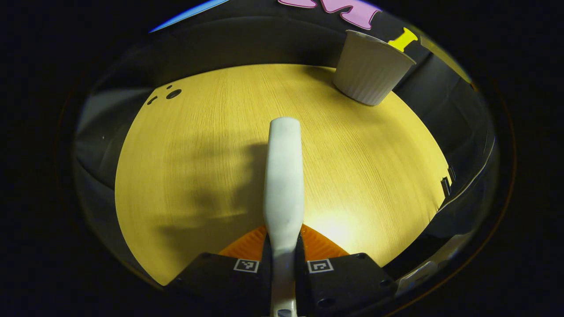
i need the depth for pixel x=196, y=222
15cm
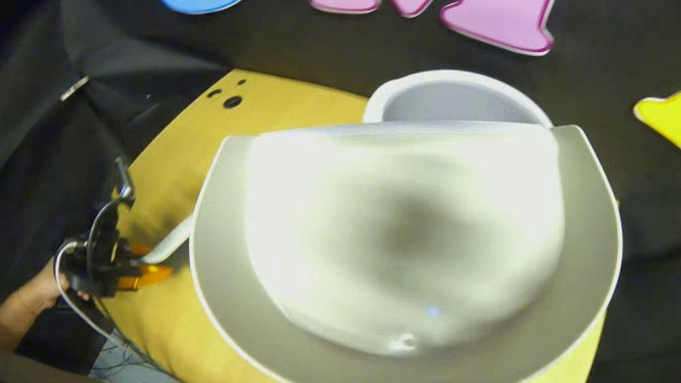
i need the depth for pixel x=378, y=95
37cm
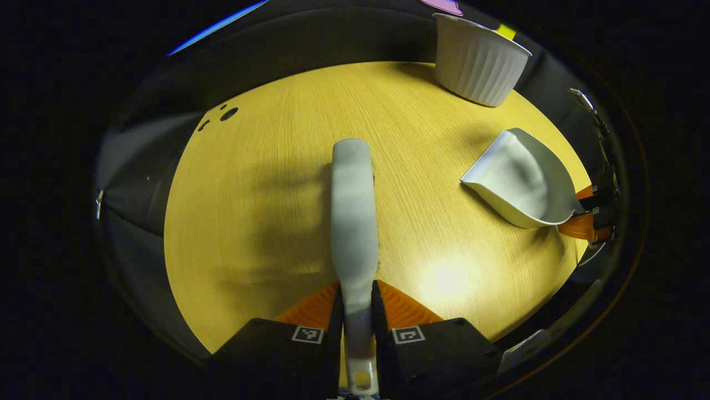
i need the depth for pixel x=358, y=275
10cm
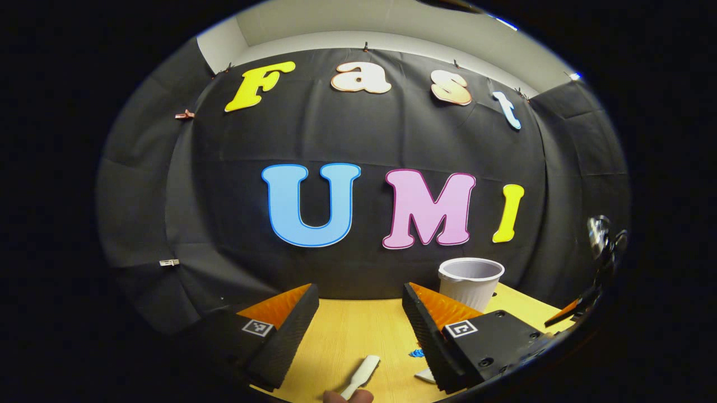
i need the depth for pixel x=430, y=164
59cm
